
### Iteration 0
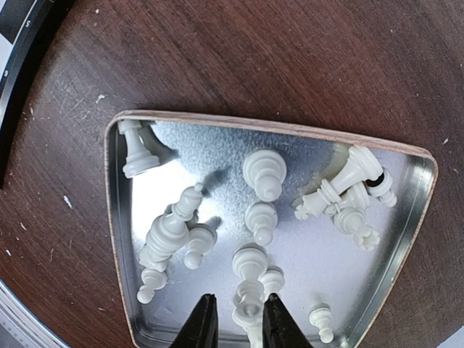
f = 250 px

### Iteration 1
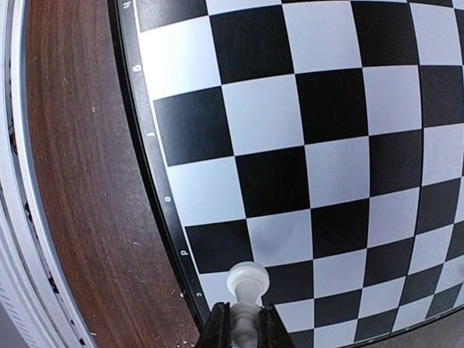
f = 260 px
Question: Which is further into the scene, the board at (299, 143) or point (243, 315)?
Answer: The more distant is the board at (299, 143).

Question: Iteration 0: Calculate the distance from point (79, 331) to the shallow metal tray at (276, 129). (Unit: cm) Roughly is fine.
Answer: I get 25 cm.

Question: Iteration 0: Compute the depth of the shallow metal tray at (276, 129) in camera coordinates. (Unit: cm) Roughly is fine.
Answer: Depth: 10 cm.

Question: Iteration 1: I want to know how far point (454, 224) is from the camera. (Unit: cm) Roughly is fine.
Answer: The camera is 12 cm from point (454, 224).

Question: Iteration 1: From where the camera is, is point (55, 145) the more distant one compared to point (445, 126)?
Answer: yes

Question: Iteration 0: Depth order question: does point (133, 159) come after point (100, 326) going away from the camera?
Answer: no

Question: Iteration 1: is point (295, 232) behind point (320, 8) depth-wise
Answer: yes

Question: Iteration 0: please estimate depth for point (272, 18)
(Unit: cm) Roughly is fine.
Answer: It's 10 cm away.

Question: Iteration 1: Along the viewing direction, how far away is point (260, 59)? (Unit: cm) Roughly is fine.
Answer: 10 cm or so.

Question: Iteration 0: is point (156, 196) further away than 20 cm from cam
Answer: no

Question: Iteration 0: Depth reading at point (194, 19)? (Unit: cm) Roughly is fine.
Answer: Estimated at 10 cm.

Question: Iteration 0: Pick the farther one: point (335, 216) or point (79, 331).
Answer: Point (79, 331) lies farther out.

